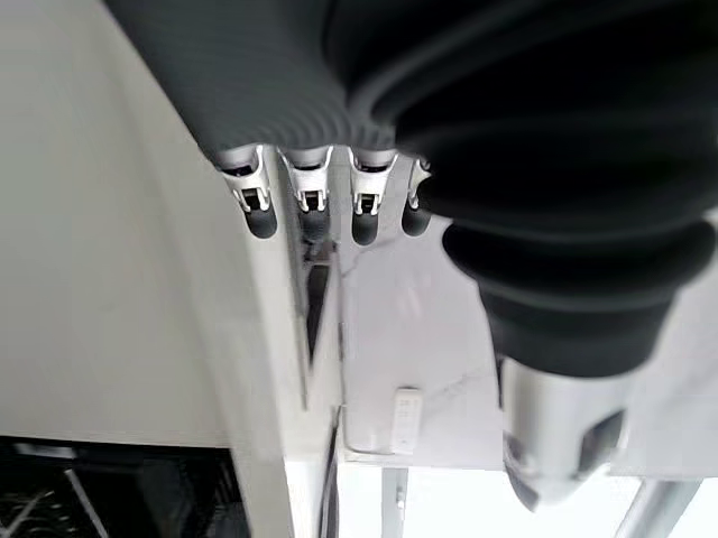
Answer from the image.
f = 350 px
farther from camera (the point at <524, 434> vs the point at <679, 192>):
the point at <524, 434>
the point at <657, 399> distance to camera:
76.8 cm
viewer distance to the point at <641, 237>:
5.5 cm
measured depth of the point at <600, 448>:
8.2 cm
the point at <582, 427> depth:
7.8 cm
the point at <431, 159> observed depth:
6.8 cm
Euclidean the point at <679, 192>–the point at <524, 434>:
6.0 cm
